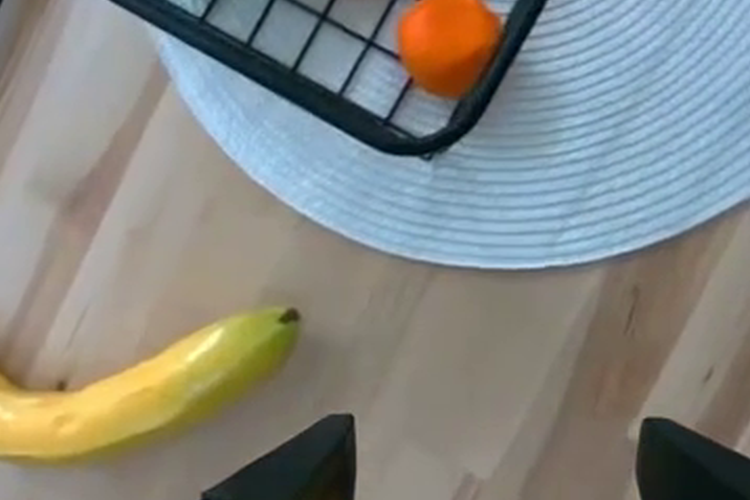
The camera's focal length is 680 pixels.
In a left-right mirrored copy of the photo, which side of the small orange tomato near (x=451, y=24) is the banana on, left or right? right
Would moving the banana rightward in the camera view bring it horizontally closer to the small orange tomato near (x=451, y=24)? yes
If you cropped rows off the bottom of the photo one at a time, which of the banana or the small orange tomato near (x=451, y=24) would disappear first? the banana
